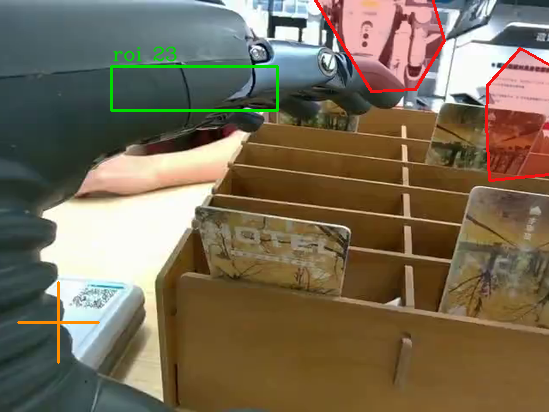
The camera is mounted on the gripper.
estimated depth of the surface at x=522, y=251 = 132 mm.
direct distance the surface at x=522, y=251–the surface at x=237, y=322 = 113 mm.
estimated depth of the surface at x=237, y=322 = 143 mm.
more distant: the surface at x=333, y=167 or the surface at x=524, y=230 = The surface at x=333, y=167.
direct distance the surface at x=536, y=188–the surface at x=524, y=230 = 72 mm.
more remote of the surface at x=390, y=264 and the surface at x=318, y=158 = The surface at x=318, y=158.
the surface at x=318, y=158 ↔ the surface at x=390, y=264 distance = 83 mm.
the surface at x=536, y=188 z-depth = 182 mm.
